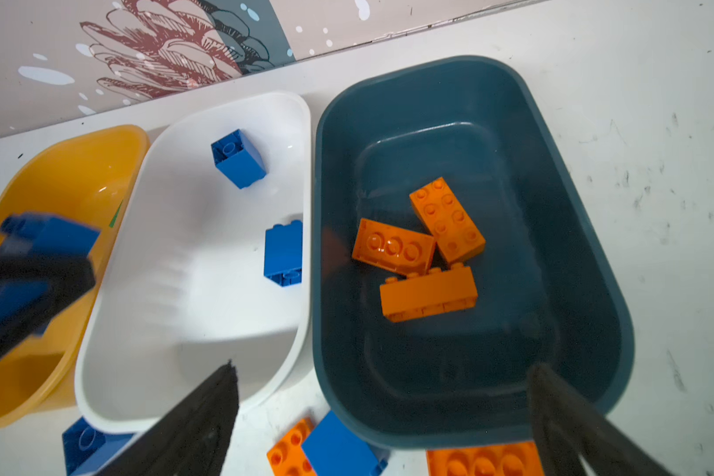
Quick one: is the blue brick @ (236,156) leftward of the tool tip?
[1] Yes
[2] No
[1]
does the gripper need to shift right to line up with the teal container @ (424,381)
[1] No
[2] Yes
[2]
what's the side-to-side gap from the fingers to the orange lego @ (435,293)
[1] left by 37 millimeters
[2] right by 37 millimeters
[2]
Along the approach direction, how far is the orange brick @ (435,204) past the fingertips?
[1] 152 millimeters
[2] 281 millimeters
[3] 517 millimeters
[4] 83 millimeters
[1]
